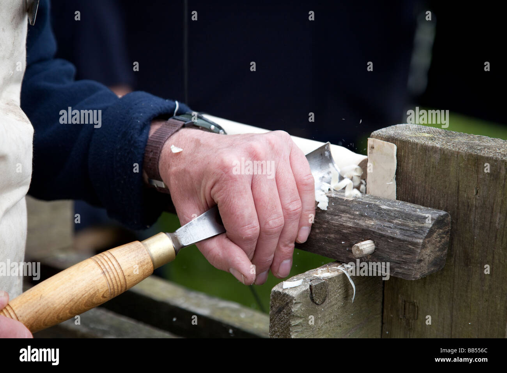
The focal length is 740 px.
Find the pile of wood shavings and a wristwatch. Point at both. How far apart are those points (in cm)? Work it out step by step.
Pile of wood shavings: at (344, 183), depth ≈ 53.8 cm
Wristwatch: at (164, 136), depth ≈ 57.6 cm
Offset in the image plane ≈ 14.1 cm
Depth offset = 57.6 − 53.8 = 3.8 cm
Straight-line distance = √(offset in the image plane² + depth offset²) = √(14.1² + 3.8²) = 14.6 cm
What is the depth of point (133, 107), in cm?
59.7
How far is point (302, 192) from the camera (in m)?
0.523
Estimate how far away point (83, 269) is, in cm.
47.5
